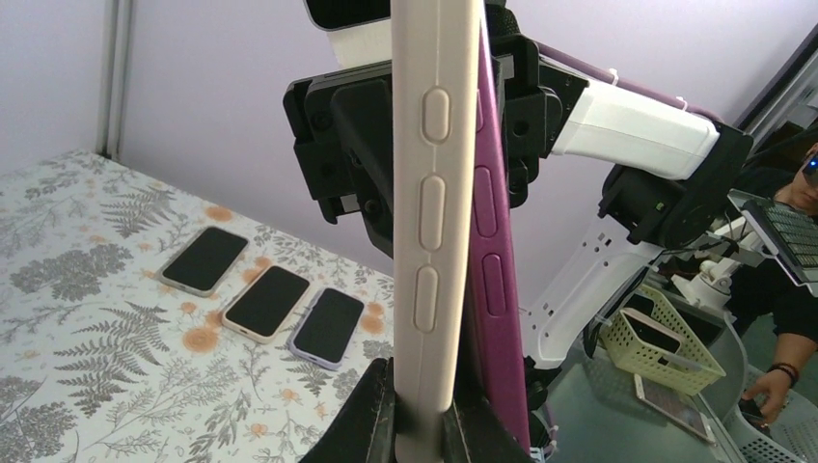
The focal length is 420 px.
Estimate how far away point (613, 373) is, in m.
0.835
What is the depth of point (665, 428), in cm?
75.2
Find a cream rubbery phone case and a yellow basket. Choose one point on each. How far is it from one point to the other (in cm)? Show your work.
Cream rubbery phone case: at (435, 24), depth ~ 5.3 cm
Yellow basket: at (635, 356), depth ~ 82.5 cm
Offset in the image plane ~ 52.3 cm
Depth offset = 82.5 - 5.3 = 77.2 cm
Straight-line distance = sqrt(offset in the image plane**2 + depth offset**2) = sqrt(52.3**2 + 77.2**2) = 93.2 cm
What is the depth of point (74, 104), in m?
0.681
